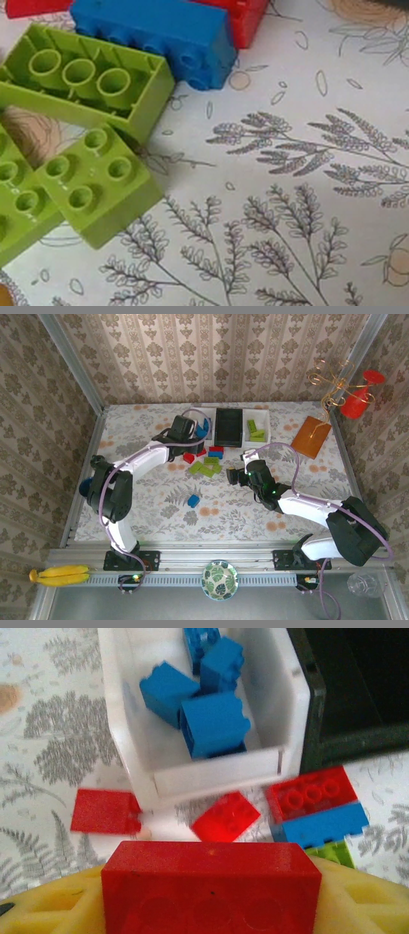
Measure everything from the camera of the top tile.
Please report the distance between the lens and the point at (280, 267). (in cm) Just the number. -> 20.8
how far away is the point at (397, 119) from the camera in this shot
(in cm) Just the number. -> 22.6
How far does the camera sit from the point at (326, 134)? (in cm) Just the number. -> 22.8
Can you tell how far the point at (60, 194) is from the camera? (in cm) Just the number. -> 21.5
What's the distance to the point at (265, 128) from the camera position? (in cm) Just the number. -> 23.5
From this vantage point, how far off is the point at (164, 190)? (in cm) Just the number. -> 23.0
